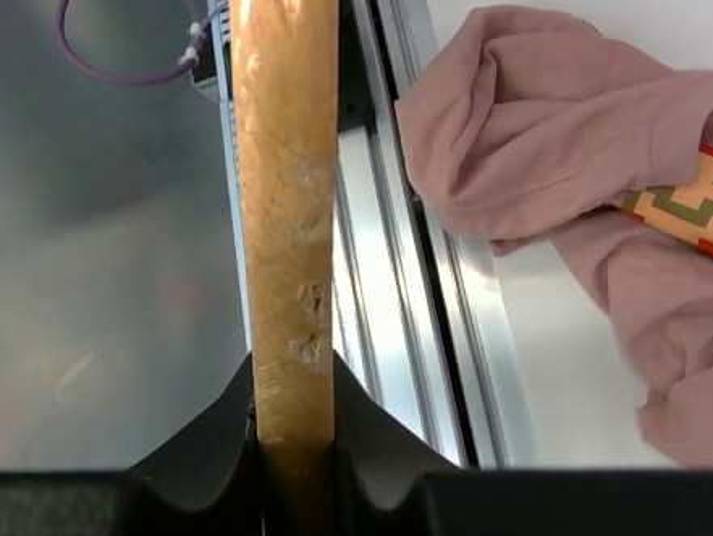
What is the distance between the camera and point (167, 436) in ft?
1.422

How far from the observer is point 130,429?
0.443 metres

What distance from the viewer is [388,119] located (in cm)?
45.3

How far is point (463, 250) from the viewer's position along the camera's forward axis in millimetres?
414

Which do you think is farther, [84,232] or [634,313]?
[84,232]

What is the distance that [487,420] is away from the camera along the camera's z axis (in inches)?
15.07

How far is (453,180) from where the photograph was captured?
0.350m

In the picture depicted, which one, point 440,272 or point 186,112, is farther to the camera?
point 186,112

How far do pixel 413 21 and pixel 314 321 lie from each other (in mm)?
435

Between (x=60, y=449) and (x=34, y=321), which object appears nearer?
(x=60, y=449)

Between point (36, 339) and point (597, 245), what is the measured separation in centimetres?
41.6

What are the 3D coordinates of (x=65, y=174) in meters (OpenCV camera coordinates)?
(-0.250, -0.081, 0.525)

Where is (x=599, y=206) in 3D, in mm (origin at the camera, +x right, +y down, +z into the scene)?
(137, -35, 370)

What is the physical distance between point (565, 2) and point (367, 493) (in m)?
0.446

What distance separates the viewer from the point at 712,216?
0.326 meters

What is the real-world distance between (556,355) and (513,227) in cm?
8.2

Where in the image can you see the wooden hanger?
(282, 127)

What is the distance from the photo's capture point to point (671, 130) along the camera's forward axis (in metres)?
0.325
